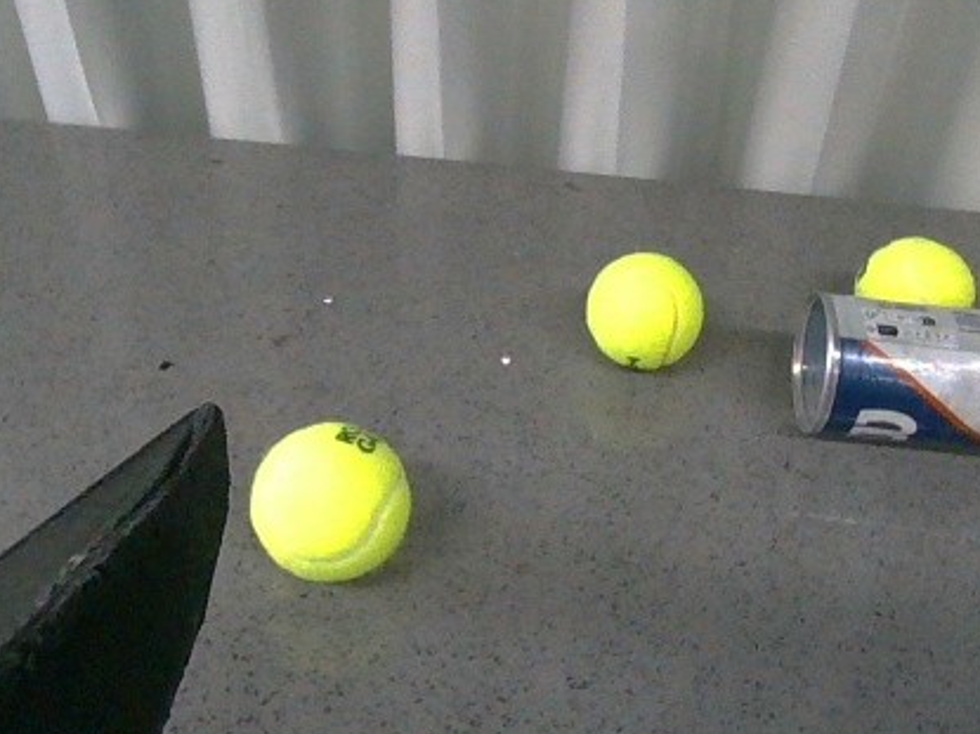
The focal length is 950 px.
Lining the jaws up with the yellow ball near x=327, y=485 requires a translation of 8.5 centimetres to the left and 20.0 centimetres down.
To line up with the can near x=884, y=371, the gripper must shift right.
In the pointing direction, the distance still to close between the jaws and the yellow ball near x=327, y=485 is 20.1 centimetres.
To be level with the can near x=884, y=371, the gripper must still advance 29.8 centimetres.
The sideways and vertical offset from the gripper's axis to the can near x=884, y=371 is 17.4 centimetres to the right and 21.7 centimetres down.
